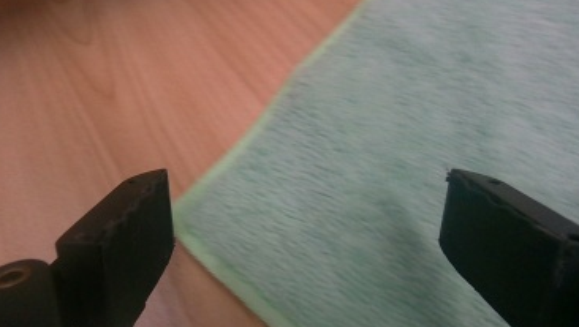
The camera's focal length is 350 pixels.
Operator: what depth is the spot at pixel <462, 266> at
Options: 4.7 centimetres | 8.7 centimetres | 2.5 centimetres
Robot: 8.7 centimetres
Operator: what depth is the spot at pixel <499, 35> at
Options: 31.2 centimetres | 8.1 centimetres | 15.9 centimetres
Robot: 15.9 centimetres
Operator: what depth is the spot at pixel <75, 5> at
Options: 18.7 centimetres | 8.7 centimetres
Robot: 18.7 centimetres
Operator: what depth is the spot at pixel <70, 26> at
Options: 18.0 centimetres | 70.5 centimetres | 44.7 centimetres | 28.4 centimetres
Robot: 18.0 centimetres
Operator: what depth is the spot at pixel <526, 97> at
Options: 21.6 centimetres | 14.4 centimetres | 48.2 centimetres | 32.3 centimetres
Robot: 14.4 centimetres
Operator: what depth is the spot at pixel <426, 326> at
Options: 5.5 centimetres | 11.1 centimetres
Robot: 11.1 centimetres
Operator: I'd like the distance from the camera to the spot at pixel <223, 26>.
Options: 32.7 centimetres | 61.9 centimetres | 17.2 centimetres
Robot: 17.2 centimetres
